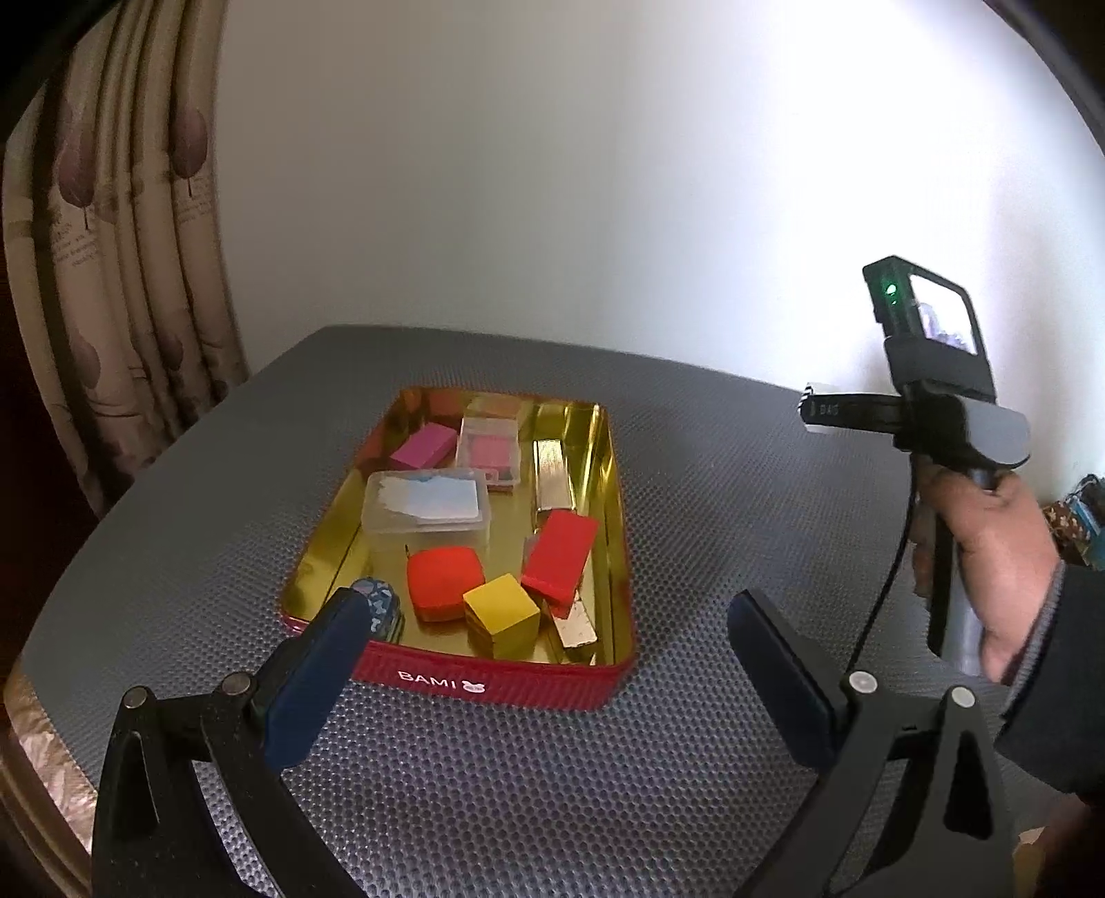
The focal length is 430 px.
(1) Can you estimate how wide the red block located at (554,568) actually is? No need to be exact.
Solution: 0.03 m
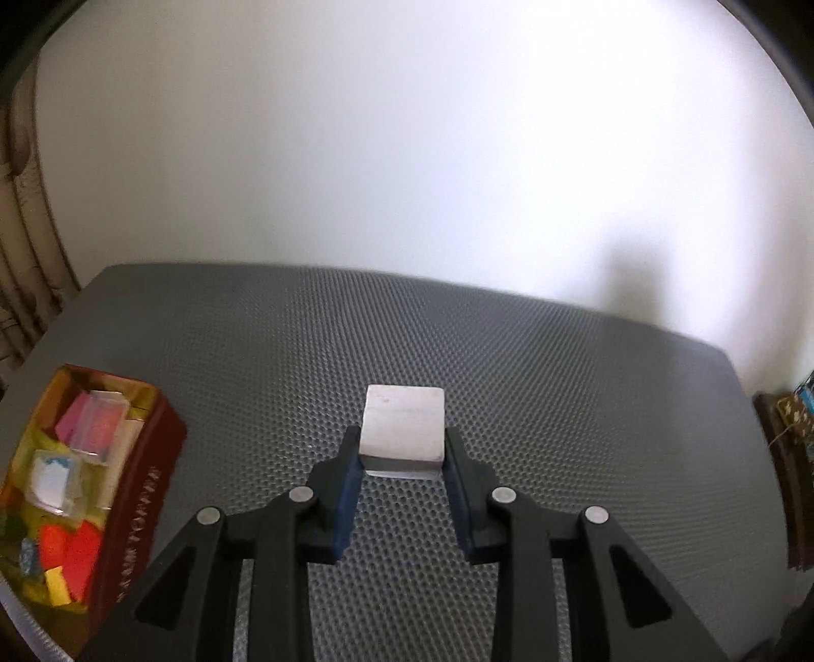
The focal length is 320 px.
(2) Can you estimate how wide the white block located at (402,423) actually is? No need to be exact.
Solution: 0.03 m
